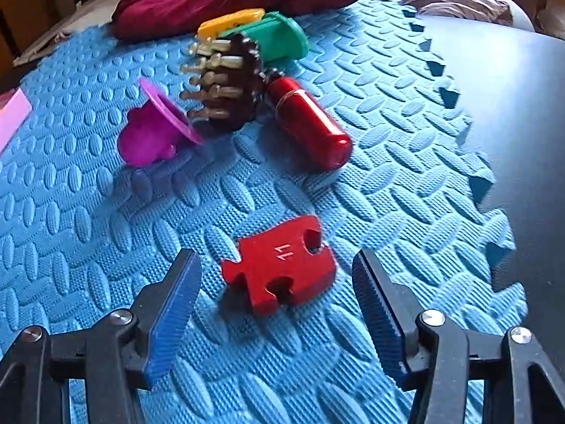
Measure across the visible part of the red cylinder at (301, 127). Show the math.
Physical size ≈ 2.6 cm
Edges: (290, 139), (322, 109)
Apparent size = √((322 - 290)² + (139 - 109)²) = 44 px
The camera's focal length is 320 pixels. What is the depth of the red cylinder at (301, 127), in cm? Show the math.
Depth = focal length · physical size / apparent size = 320 · 2.6 / 44 = 18.9 cm
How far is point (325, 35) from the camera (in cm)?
29.9
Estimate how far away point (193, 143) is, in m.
0.206
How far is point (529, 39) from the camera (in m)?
0.337
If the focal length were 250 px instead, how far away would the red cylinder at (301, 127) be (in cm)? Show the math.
Depth = focal length · physical size / apparent size = 250 · 2.6 / 44 = 14.8 cm
